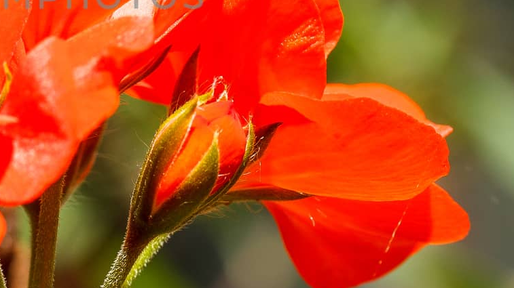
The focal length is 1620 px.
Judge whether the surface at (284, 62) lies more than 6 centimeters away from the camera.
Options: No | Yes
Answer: Yes
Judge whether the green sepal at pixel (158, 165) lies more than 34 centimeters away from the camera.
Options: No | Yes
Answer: No
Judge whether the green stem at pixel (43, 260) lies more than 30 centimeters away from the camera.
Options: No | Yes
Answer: No
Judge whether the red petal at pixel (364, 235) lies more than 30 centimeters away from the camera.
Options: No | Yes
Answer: No
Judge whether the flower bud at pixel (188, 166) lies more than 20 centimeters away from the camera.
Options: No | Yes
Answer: No
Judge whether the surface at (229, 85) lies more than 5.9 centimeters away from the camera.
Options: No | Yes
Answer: Yes
